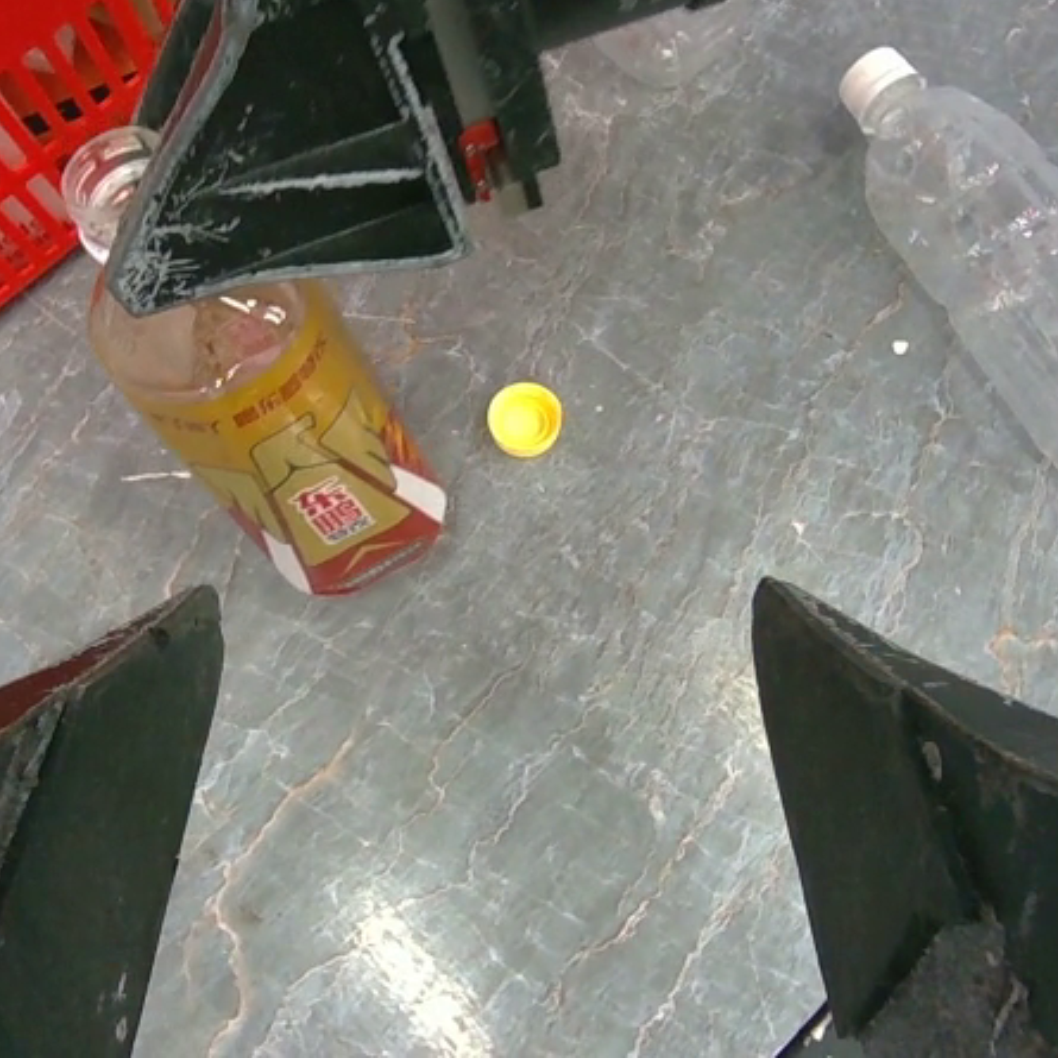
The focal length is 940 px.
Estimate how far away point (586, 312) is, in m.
0.418
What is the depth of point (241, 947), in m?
0.336
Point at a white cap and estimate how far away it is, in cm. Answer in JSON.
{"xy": [878, 70], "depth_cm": 41.4}
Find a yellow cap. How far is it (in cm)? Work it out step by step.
Pixel: (524, 417)
Edges: (525, 383), (525, 457)
Span in pixels = 457 − 383 = 74 px
True span ≈ 3.2 cm
Depth = focal length × true span / span in pixels = 940 × 3.2 / 74 = 40.6 cm
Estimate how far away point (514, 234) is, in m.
0.433
